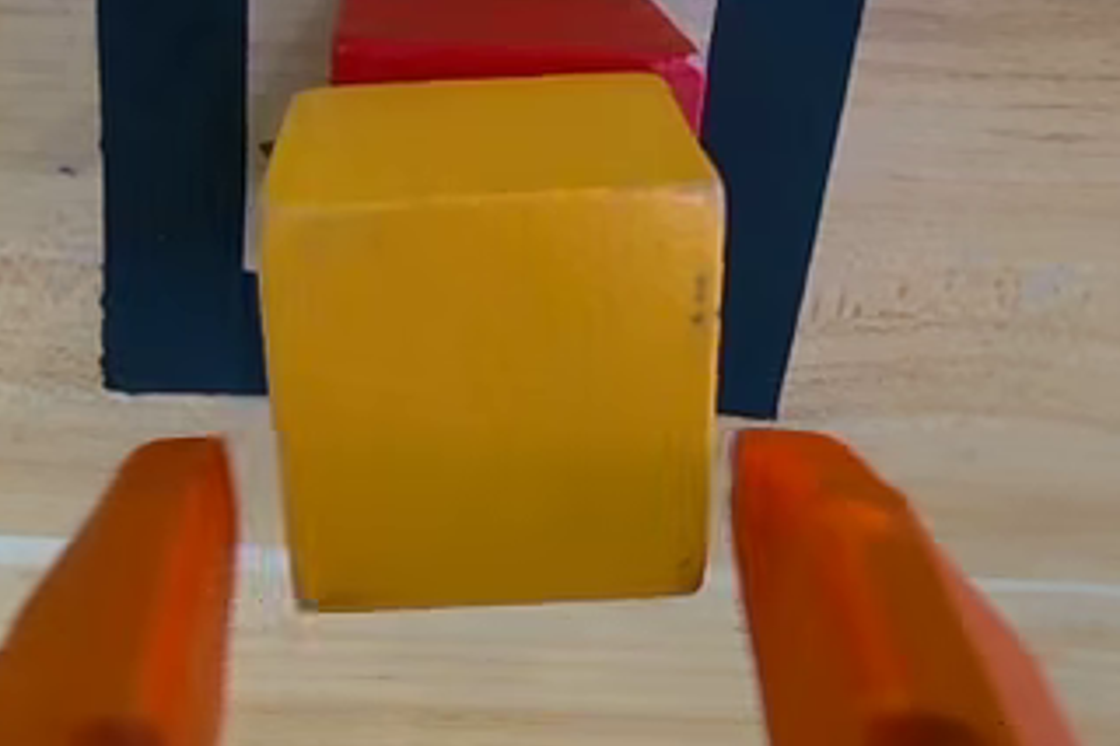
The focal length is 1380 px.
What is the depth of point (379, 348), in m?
0.113
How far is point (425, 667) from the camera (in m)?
0.230
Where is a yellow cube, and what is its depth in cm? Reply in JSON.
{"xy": [488, 253], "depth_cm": 11.0}
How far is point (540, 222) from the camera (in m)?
0.109
